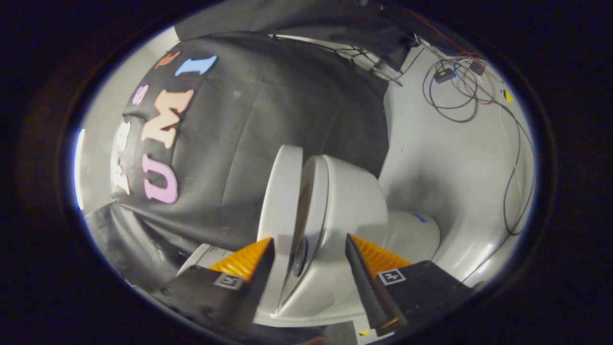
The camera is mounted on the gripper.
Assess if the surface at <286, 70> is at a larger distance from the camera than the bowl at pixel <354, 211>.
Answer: Yes
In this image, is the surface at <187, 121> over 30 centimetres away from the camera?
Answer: Yes
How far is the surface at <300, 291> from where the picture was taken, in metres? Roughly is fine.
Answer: Close to 0.14 metres.
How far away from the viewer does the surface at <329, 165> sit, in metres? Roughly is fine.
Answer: It's about 0.21 metres away.
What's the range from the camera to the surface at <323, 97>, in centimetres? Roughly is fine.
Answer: About 61 centimetres.
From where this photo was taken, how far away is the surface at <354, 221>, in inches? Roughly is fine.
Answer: Roughly 7 inches.
